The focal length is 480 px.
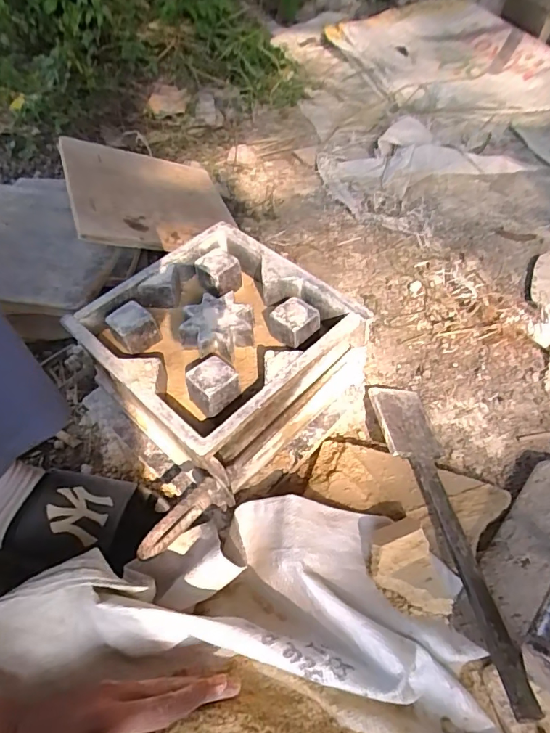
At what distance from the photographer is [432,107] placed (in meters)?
0.97

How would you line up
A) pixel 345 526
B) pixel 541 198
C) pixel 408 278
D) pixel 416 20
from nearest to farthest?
pixel 345 526
pixel 408 278
pixel 541 198
pixel 416 20

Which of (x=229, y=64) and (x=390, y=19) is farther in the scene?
(x=390, y=19)

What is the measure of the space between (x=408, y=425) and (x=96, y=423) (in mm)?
368

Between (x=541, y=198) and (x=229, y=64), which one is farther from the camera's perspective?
(x=229, y=64)

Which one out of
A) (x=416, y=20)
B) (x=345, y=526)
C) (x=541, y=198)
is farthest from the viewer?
(x=416, y=20)

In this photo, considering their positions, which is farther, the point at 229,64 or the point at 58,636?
the point at 229,64

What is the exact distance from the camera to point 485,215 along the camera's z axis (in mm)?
822

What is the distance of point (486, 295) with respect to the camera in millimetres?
666

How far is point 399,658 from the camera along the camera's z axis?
0.38 m

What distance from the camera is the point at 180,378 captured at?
0.50 meters

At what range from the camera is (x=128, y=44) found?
103.9 centimetres

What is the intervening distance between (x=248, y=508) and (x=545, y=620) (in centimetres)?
26.0

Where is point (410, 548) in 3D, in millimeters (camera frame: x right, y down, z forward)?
(120, 161, 425)

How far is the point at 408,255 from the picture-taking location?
0.75m

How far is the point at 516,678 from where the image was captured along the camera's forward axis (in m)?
0.36

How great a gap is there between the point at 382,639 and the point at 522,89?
1.19 m

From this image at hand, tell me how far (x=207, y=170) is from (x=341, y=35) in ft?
2.34

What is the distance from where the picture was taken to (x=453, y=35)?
4.192 ft

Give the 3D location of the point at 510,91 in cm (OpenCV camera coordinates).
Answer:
(52.9, -61.9, 107.9)

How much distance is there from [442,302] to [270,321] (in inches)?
11.77

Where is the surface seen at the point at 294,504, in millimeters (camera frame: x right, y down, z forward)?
(19, 130, 453)

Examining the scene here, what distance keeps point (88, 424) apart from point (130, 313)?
0.541 feet
